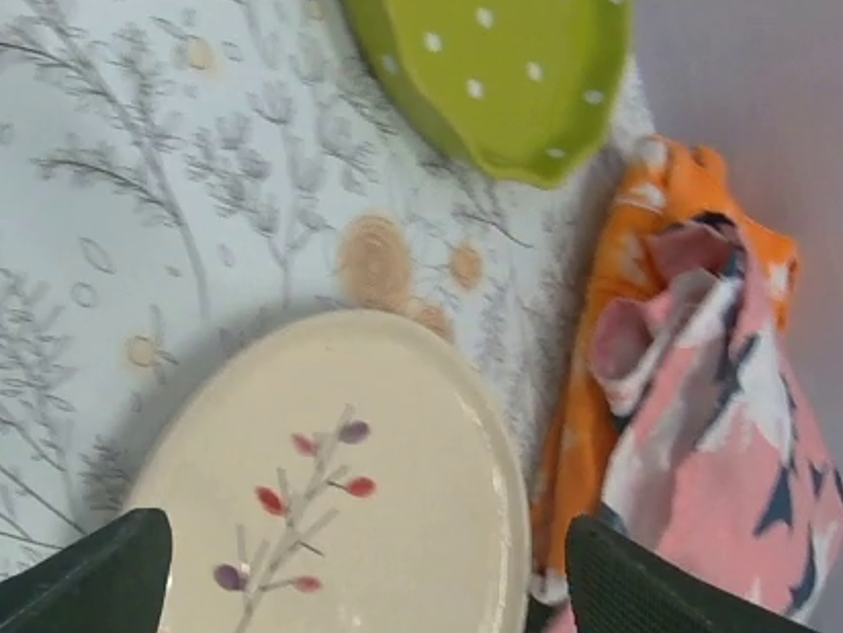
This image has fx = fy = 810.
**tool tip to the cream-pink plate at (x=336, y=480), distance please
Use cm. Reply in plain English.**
Approximately 13.8cm.

